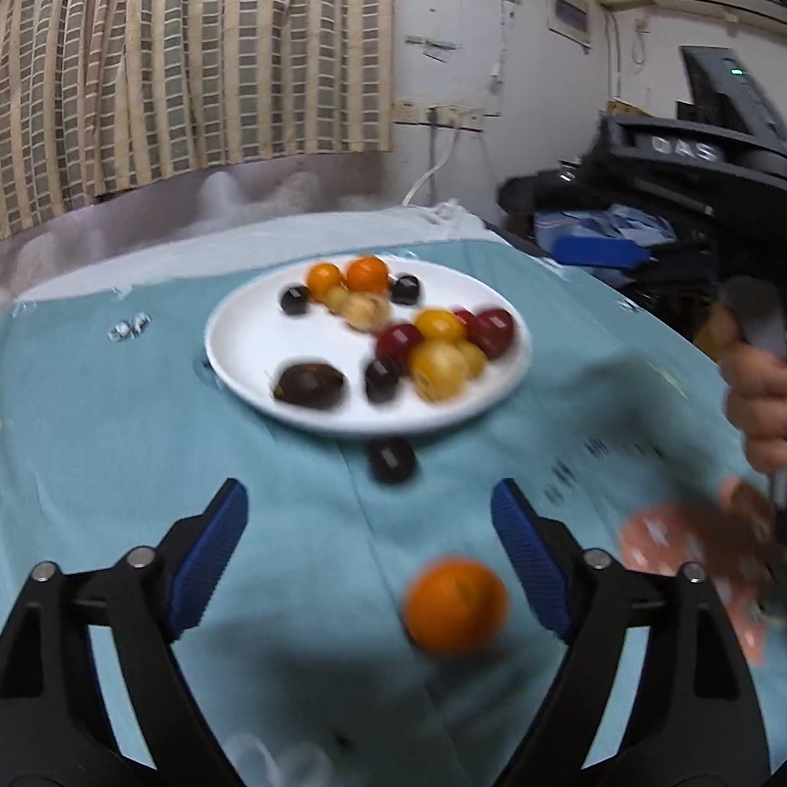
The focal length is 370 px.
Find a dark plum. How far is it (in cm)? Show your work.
Pixel: (390, 460)
Edges: (369, 464), (416, 459)
Span in pixels = sqrt((416 - 369)**2 + (464 - 459)**2) = 47 px
Actual span ~ 2.6 cm
Depth = focal length * actual span / span in pixels = 370 * 2.6 / 47 = 20.5 cm
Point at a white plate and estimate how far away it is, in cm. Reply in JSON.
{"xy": [246, 337], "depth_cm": 30.3}
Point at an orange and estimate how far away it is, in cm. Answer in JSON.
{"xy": [456, 596], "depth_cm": 12.6}
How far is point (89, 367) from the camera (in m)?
0.284
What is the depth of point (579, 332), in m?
0.306
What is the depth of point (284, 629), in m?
0.140
